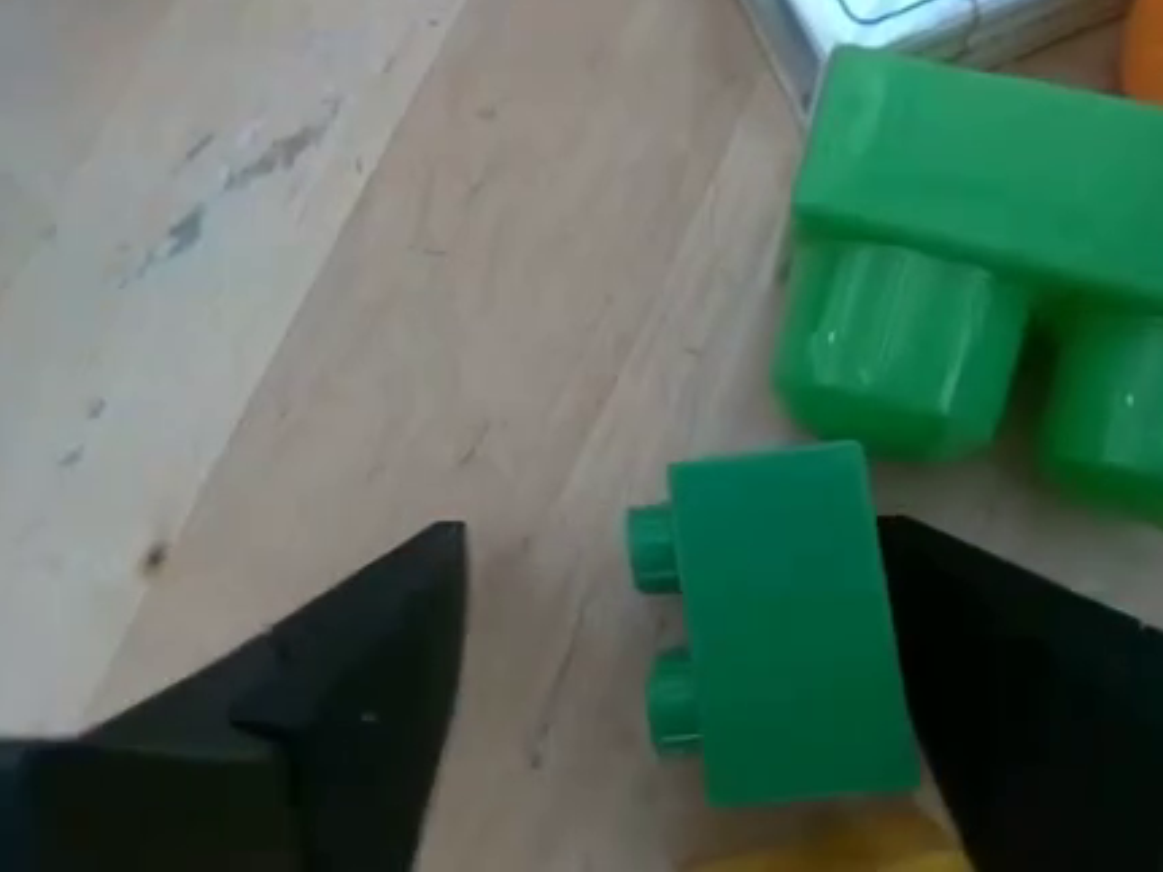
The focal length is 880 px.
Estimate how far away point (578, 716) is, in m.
0.11
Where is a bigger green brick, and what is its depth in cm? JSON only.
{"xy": [1115, 306], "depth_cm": 8.5}
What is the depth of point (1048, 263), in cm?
8.4
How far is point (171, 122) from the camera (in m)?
0.14
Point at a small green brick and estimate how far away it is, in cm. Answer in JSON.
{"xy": [778, 622], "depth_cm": 7.9}
